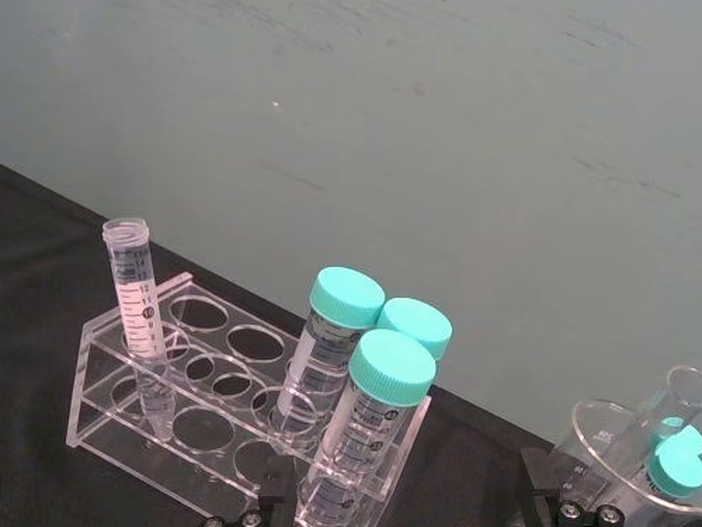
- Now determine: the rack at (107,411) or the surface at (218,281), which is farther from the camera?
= surface at (218,281)
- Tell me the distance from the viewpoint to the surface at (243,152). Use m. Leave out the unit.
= 0.812
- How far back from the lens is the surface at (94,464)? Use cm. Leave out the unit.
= 27.9
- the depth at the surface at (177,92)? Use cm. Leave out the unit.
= 81.4
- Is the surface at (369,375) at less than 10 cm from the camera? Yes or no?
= No
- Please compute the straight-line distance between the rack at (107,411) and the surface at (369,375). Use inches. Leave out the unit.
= 5.9
